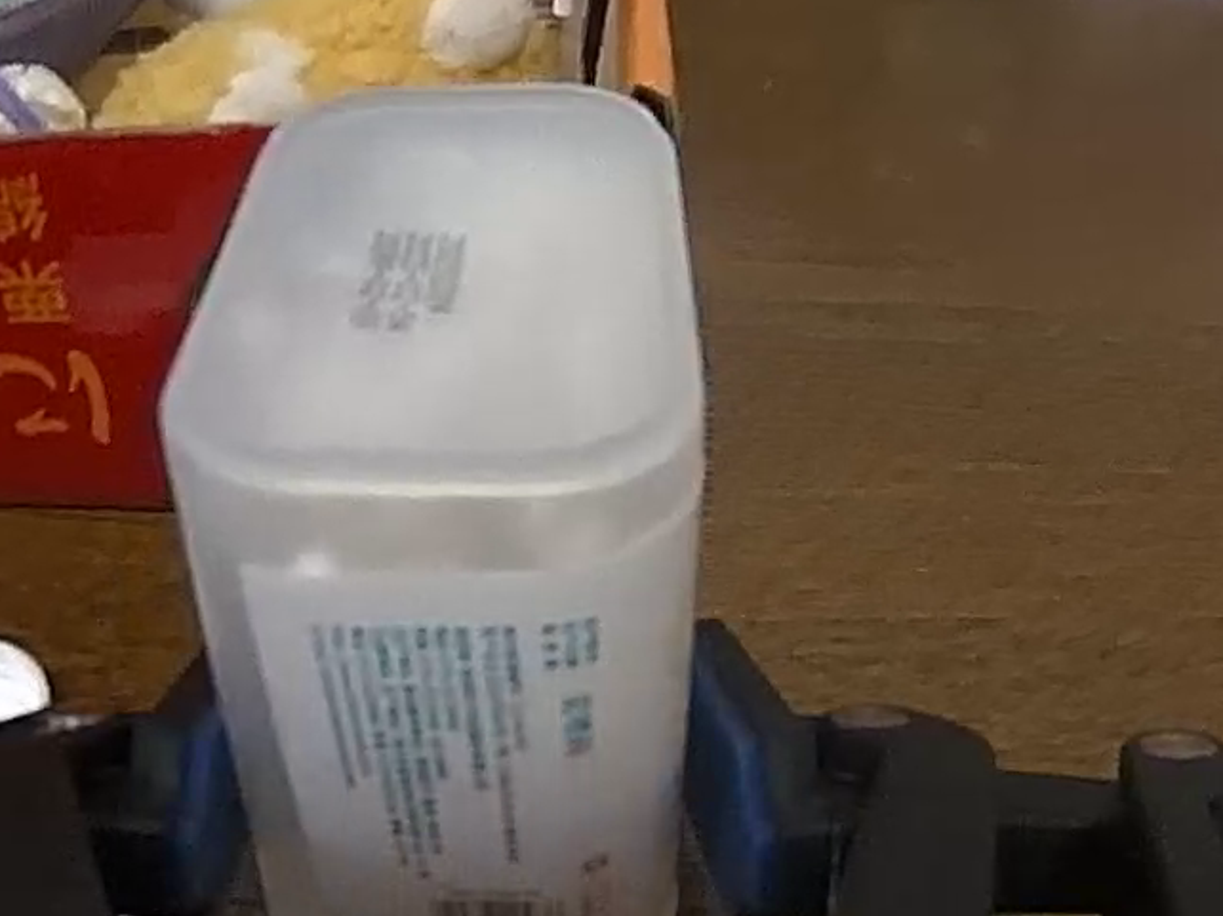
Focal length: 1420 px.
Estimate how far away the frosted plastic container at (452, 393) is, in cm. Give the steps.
Real span ≈ 3.5 cm
Opposite edges: (187, 565), (698, 557)
Apparent span = √((698 − 187)² + (565 − 557)²) = 511 px
Depth = focal length × real span / apparent span = 1420 × 3.5 / 511 = 9.7 cm
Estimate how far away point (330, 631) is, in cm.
9.4
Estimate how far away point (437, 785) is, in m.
0.10
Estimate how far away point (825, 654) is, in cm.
19.8
